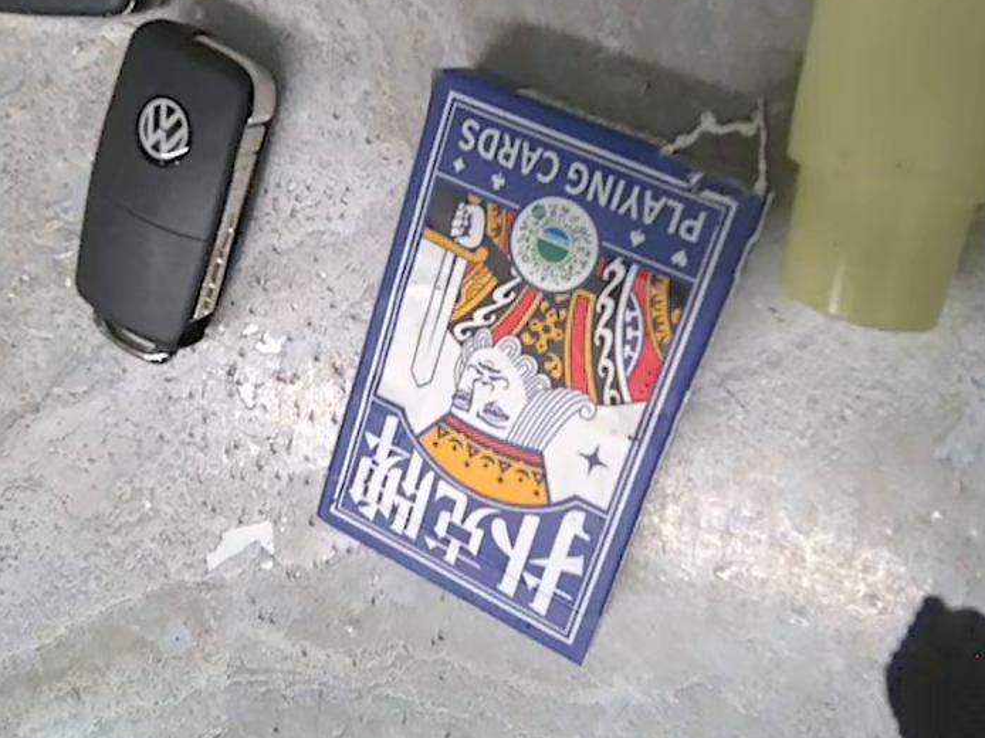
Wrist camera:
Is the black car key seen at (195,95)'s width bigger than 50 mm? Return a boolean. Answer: False
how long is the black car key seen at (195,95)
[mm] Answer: 66 mm
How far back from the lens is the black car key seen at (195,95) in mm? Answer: 200 mm
